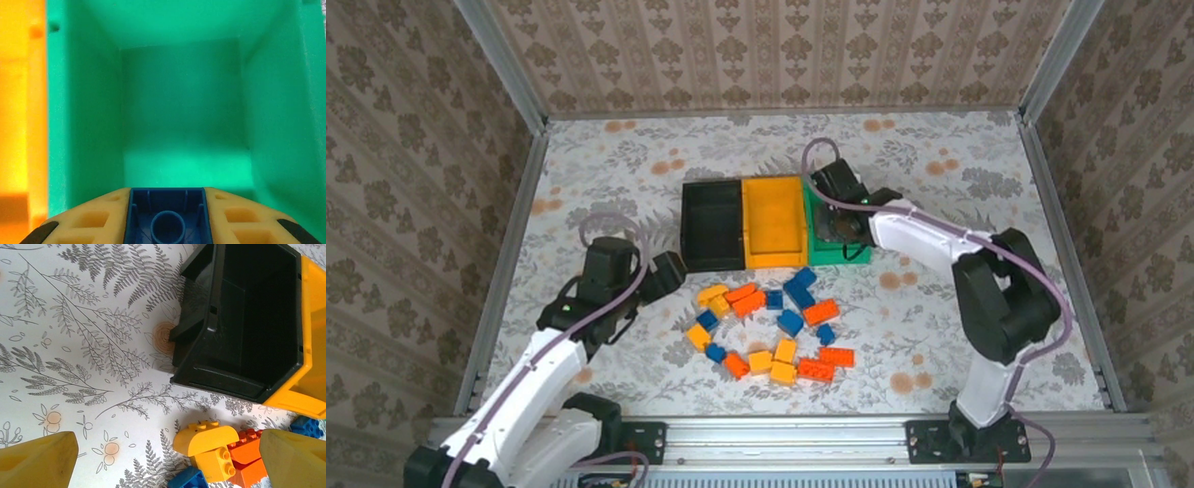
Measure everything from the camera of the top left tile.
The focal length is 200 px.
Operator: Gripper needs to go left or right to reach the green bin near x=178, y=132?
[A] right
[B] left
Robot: [A]
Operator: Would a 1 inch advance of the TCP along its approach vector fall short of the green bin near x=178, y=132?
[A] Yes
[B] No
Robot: [A]
